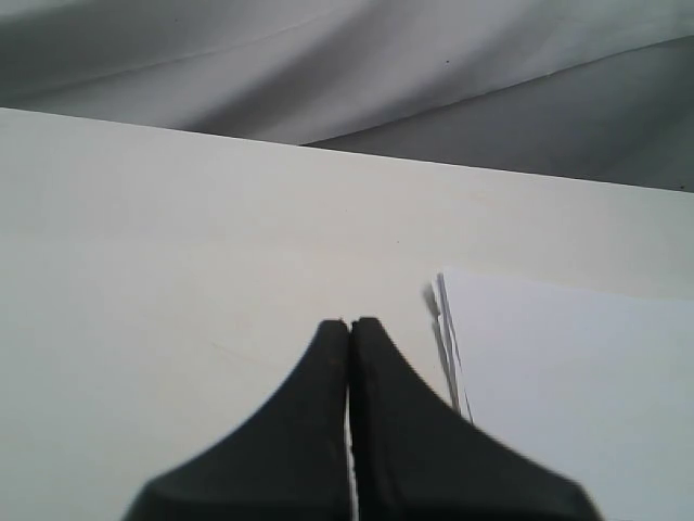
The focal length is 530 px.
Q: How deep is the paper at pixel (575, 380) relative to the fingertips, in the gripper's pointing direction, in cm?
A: 22
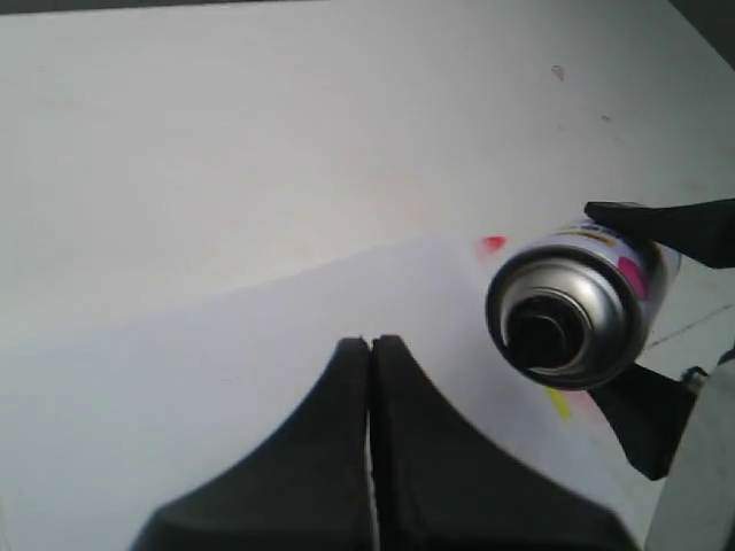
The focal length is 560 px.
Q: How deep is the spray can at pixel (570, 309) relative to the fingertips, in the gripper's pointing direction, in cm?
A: 10
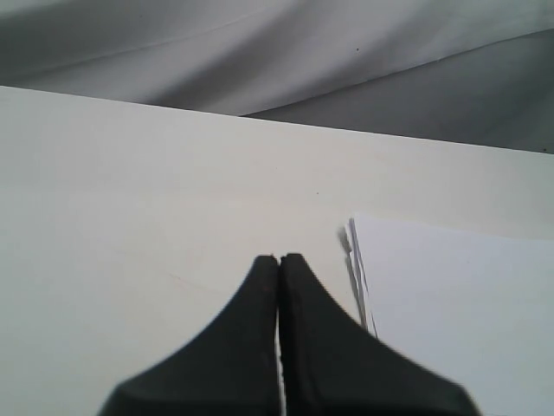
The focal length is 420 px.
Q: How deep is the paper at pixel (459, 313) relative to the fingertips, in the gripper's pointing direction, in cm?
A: 21
